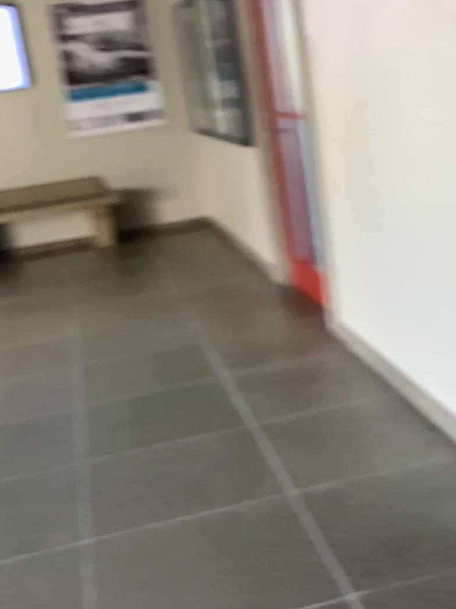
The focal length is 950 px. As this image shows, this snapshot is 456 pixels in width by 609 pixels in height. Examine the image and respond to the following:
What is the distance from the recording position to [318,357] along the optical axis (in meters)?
4.50

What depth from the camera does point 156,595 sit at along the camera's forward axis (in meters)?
2.69

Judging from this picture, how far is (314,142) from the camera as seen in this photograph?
181 inches

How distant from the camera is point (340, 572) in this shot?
2648mm

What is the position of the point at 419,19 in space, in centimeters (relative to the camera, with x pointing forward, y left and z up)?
(303, -62, 93)

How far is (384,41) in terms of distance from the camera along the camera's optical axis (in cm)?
338

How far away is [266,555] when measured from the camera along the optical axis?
2805mm

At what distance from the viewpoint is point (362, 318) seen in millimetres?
4302

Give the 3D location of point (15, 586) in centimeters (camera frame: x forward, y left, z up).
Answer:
(287, 63, -83)

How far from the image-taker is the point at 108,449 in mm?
3787

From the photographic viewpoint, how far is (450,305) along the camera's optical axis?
3.23 m

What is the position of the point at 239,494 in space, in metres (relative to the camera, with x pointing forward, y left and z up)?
(3.23, -0.04, -0.64)
